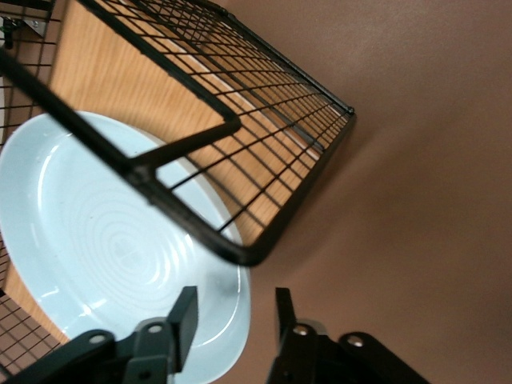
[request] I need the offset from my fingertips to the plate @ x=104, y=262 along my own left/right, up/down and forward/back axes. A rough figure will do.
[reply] left 95 mm, up 6 mm, forward 51 mm
